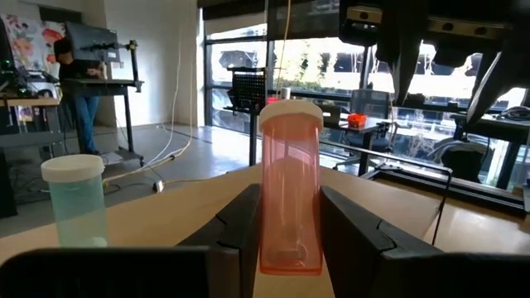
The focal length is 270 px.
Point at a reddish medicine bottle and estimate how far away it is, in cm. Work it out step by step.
Position in the image: (289, 192)
Endpoints: (291, 100), (291, 275)
Size in pixels = 275 - 100 = 175 px
Actual size ≈ 6.6 cm
Depth = focal length * actual size / size in pixels = 270 * 6.6 / 175 = 10.2 cm
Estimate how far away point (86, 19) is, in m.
4.202
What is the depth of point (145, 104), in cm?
475.3
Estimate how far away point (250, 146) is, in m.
3.415
